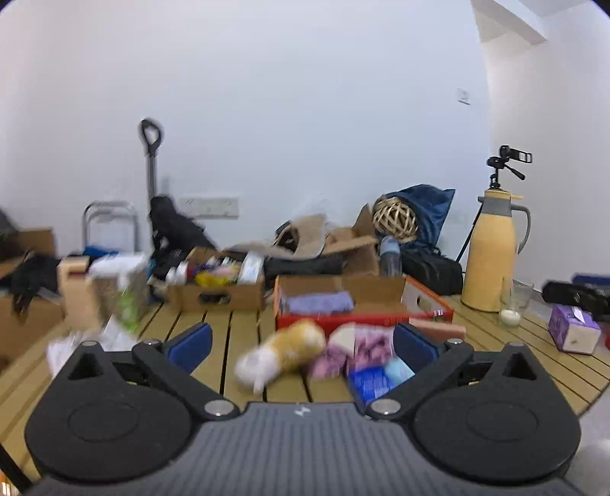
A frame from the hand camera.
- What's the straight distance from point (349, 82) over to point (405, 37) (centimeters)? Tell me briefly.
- The distance of point (349, 82) from point (405, 37) is about 48.8cm.
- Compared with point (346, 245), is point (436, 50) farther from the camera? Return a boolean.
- True
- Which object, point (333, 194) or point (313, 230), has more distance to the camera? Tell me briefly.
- Checking point (333, 194) against point (313, 230), the farther from the camera turns out to be point (333, 194).
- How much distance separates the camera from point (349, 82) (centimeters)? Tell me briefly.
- The camera is separated from point (349, 82) by 112.8cm.
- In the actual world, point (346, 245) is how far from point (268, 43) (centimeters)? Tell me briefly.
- A string stretched from point (346, 245) to point (268, 43) would measure 100.0cm.
